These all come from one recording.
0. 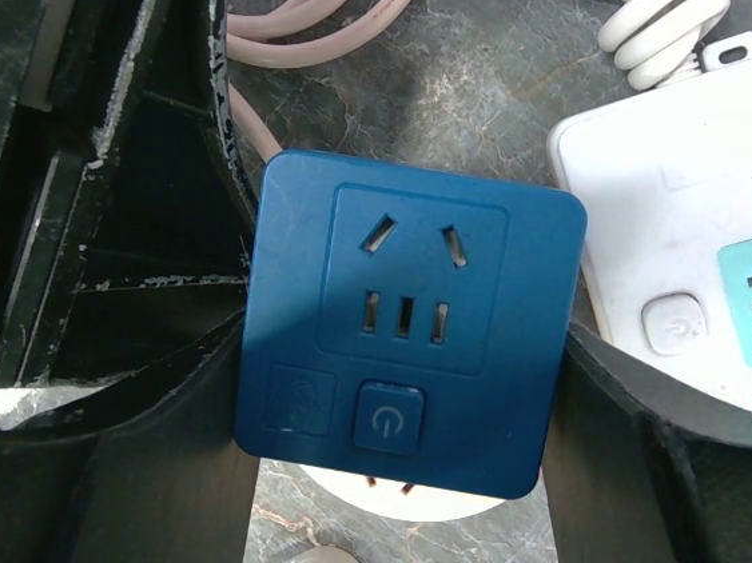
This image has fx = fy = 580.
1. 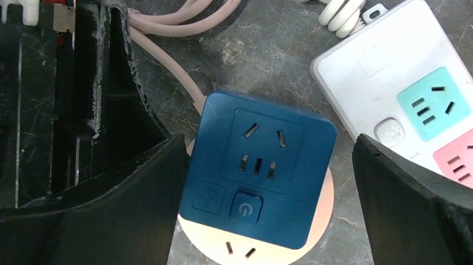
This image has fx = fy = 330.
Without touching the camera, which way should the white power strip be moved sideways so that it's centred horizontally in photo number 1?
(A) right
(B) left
B
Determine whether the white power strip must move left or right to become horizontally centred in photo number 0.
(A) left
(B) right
A
